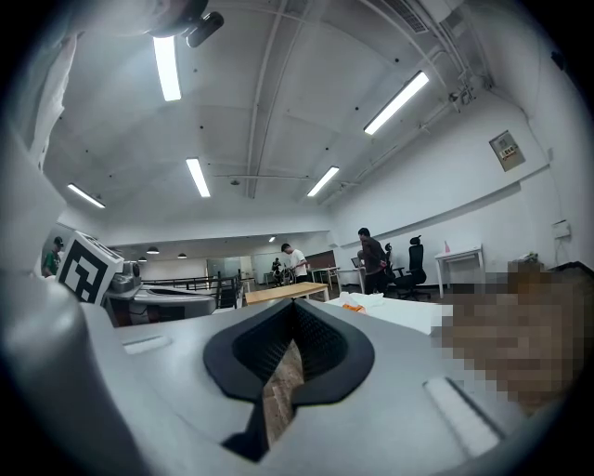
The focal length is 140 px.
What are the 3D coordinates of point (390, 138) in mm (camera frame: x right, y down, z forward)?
(1846, -1814, 2159)

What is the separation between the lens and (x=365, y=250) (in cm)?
209.8

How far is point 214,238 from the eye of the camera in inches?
130.97

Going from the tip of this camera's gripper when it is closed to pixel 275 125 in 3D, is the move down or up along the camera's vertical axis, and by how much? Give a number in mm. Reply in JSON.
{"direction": "up", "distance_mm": 1697}

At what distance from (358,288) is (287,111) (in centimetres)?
431.9

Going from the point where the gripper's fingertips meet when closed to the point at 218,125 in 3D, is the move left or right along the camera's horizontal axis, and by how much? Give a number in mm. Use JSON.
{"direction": "left", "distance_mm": 1276}

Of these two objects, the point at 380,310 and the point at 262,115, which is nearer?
the point at 380,310

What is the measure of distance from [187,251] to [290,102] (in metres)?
6.564

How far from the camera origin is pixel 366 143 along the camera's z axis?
7.769 feet

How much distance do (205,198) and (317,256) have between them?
4486 mm

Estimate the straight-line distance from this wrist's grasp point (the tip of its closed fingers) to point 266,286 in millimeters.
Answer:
5785

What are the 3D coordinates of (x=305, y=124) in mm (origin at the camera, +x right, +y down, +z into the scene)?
(155, -1777, 1995)

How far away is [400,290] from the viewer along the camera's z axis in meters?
2.468

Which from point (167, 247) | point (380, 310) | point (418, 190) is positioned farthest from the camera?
point (167, 247)

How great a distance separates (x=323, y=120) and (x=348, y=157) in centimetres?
111.0

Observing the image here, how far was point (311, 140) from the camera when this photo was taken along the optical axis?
2355 millimetres

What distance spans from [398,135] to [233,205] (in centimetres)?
415.4

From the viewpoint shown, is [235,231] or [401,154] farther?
[235,231]

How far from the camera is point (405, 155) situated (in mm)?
2203

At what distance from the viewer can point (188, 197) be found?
10.706ft

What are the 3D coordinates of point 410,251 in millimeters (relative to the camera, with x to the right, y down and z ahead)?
(2118, 376, 2166)

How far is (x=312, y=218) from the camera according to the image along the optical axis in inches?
172.65

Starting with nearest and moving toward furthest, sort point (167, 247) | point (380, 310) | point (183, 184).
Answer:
1. point (380, 310)
2. point (183, 184)
3. point (167, 247)

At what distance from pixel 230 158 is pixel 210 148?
0.458 m

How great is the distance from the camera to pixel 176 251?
5118 mm

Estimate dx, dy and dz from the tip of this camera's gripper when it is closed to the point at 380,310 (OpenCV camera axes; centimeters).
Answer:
(49.0, 39.7, 56.2)
